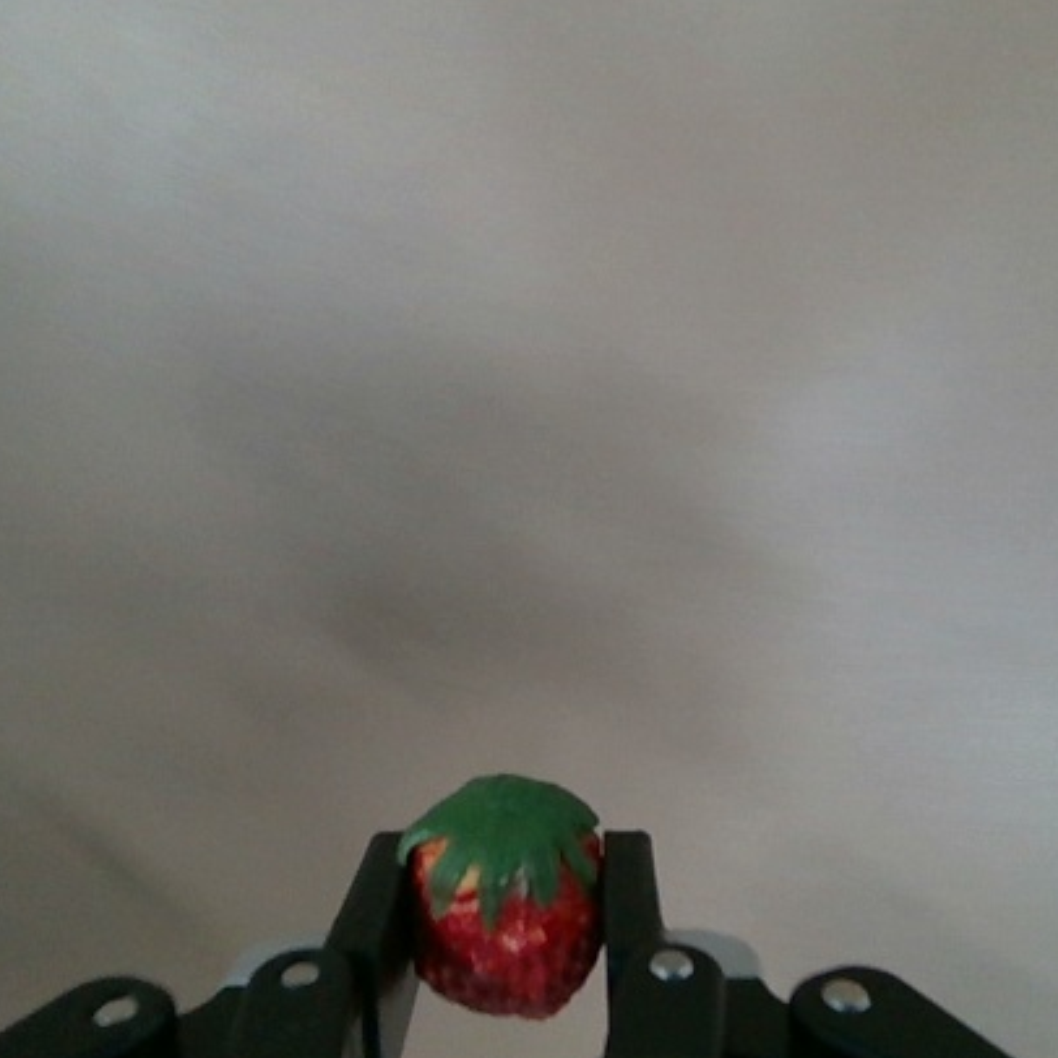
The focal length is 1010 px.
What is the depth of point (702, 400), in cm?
27.4
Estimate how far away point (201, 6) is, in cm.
28.7
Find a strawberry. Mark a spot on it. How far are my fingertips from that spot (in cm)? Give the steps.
Where the fingertips would meet: at (510, 884), depth ≈ 16.4 cm
Strawberry: at (504, 853), depth ≈ 14.2 cm
Ahead = object depth - fingertip depth = 14.2 - 16.4 = -2.2 cm
Right of the fingertips ≈ 0.1 cm
Down from the fingertips ≈ -1.2 cm
Straight-line distance = √(ahead² + right² + down²) = √((-2.2)² + 0.1² + (-1.2)²) = 2.5 cm
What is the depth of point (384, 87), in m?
0.28
